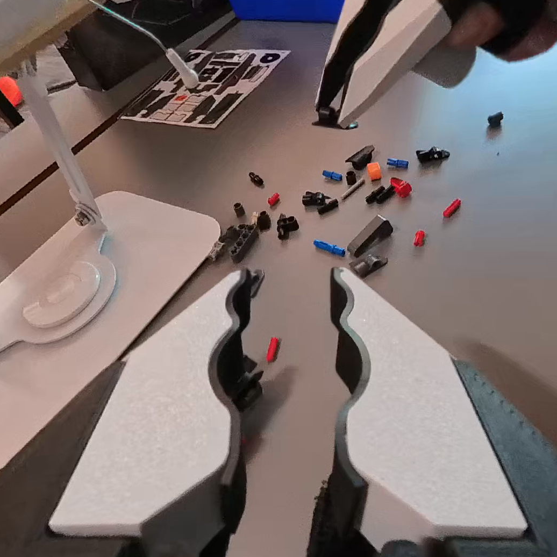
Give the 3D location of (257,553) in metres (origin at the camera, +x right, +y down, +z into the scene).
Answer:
(-0.009, 0.126, 0.185)

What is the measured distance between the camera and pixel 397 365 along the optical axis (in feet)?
0.29

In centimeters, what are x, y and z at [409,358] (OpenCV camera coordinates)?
(2.9, 1.8, 9.2)

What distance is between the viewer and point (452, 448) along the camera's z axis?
7.0 cm

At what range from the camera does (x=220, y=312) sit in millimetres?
110

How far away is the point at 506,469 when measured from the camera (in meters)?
0.07

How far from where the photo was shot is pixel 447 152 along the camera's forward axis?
324 millimetres

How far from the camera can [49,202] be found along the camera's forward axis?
1.487ft

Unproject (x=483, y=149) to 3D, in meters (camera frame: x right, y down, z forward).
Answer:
(0.150, -0.090, 0.321)

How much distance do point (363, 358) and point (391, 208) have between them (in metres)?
0.23

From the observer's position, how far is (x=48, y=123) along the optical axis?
0.30 metres

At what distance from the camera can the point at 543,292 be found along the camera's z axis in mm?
231

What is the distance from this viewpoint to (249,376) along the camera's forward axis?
0.22 meters
